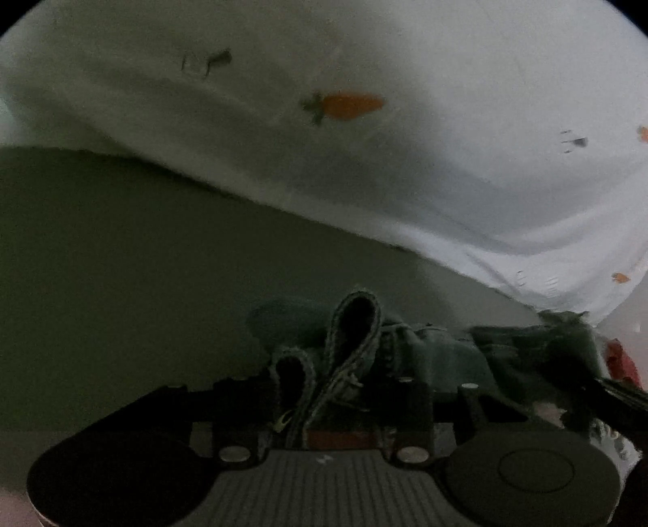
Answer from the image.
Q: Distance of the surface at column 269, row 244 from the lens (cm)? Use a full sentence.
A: The camera is separated from the surface at column 269, row 244 by 32 cm.
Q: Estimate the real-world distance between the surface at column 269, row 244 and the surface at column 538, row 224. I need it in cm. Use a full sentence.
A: The vector from the surface at column 269, row 244 to the surface at column 538, row 224 has a length of 42 cm.
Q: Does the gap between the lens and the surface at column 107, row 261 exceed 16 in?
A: no
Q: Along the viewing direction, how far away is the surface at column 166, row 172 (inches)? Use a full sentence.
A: The range from the camera to the surface at column 166, row 172 is 13 in.
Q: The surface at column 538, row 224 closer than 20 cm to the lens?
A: no
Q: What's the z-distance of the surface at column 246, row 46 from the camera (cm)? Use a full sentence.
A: Relative to the camera, the surface at column 246, row 46 sits at a depth of 22 cm.
